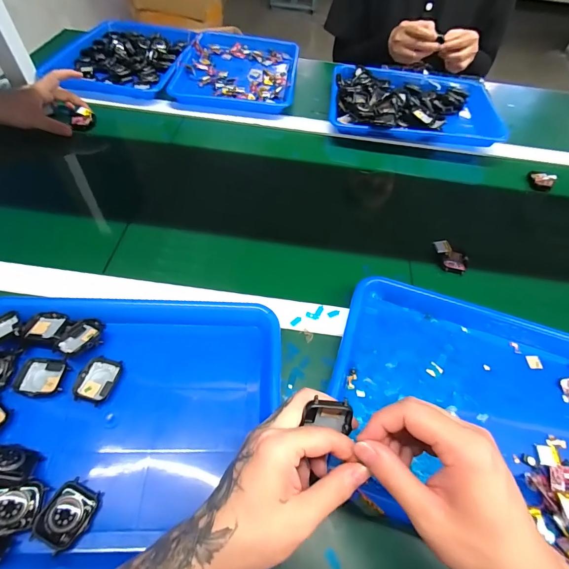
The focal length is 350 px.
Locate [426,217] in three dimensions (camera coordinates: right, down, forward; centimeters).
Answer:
(64.3, -30.4, 156.8)

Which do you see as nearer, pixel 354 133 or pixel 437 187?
pixel 354 133

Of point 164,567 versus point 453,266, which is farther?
point 453,266

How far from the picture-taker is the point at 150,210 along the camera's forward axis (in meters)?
1.135

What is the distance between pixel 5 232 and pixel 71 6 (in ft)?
4.655

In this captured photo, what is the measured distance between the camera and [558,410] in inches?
14.98

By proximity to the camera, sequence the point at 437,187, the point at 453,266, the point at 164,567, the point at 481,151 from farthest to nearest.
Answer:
the point at 437,187 → the point at 481,151 → the point at 453,266 → the point at 164,567

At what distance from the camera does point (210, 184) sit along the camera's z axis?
1.258 m

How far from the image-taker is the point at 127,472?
0.322 metres

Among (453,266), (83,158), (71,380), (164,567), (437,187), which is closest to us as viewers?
(164,567)

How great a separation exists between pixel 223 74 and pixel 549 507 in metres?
0.874

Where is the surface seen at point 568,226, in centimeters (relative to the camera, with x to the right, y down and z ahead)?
(101.2, -20.6, 123.4)

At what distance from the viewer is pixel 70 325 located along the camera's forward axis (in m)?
0.382

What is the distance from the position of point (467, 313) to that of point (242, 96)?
586mm

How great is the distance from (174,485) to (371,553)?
184mm

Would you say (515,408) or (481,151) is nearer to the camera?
(515,408)

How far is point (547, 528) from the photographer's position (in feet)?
1.026

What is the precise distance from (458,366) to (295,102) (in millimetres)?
613

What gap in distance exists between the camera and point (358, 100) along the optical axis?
65.7cm

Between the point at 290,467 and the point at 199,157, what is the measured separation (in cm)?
113.6

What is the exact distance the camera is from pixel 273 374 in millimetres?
361

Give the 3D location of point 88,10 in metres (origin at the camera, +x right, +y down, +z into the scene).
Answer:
(-0.889, -1.241, 1.568)

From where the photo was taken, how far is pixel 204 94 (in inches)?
27.59
